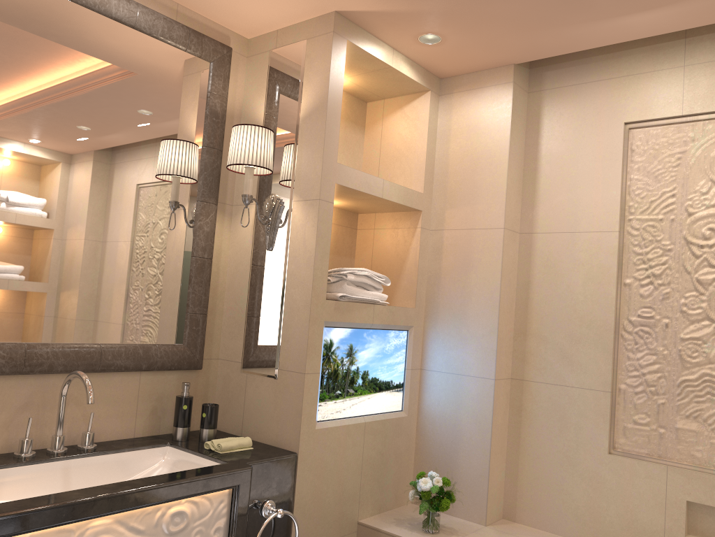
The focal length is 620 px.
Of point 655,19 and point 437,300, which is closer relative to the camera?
point 655,19

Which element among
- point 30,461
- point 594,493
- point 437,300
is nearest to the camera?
point 30,461

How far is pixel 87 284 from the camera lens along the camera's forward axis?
2.10m

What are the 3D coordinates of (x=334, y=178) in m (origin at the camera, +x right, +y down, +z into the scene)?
(-0.09, -0.34, 2.35)

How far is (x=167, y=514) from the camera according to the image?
1781 mm

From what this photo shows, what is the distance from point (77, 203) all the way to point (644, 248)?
2106mm

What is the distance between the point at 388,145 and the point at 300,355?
1211 mm

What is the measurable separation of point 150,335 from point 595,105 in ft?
6.61

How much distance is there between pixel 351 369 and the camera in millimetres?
2479

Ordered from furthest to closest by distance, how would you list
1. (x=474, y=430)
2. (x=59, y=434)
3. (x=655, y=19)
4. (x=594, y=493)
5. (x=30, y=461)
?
(x=474, y=430)
(x=594, y=493)
(x=655, y=19)
(x=59, y=434)
(x=30, y=461)

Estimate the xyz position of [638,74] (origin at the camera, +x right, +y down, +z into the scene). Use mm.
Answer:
(1135, -782, 2500)

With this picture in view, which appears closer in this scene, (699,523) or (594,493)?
(699,523)

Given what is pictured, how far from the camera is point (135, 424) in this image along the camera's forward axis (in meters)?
2.27

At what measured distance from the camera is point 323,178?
230 cm

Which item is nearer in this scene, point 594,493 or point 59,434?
point 59,434

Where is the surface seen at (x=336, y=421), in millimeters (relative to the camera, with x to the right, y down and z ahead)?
(-82, 591, 2398)

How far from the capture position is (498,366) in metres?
2.61

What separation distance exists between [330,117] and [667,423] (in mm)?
1710

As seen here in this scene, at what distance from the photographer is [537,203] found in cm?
271

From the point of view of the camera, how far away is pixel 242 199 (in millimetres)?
2319

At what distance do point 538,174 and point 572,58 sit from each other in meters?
0.52

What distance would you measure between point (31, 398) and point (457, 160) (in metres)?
1.94

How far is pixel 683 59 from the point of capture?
7.87 ft
